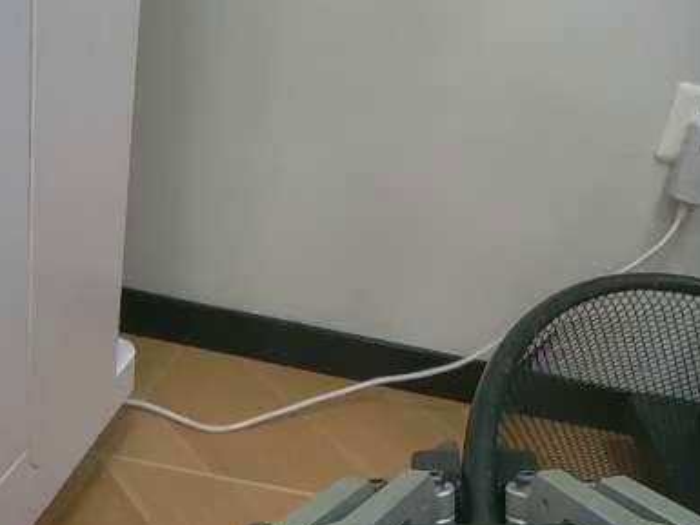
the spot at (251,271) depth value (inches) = 34.9
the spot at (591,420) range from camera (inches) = 34.3
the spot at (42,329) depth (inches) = 19.2
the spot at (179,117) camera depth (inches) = 32.8
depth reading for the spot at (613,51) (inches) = 29.4
